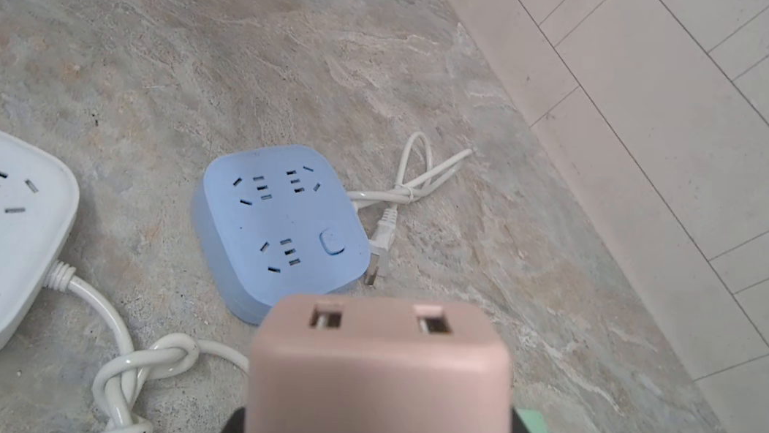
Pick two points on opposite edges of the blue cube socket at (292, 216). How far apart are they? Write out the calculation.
True span ≈ 9.9 cm
Edge pixels: (204, 254), (346, 194)
Span in pixels = √((346 - 204)² + (254 - 194)²) = 154 px
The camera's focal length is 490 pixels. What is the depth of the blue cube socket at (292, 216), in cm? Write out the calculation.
Depth = focal length · true span / span in pixels = 490 · 9.9 / 154 = 31.5 cm
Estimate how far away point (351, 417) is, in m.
0.070
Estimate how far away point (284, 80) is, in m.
0.421
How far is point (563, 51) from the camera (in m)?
0.648
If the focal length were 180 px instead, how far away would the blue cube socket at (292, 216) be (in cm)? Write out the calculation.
Depth = focal length · true span / span in pixels = 180 · 9.9 / 154 = 11.6 cm
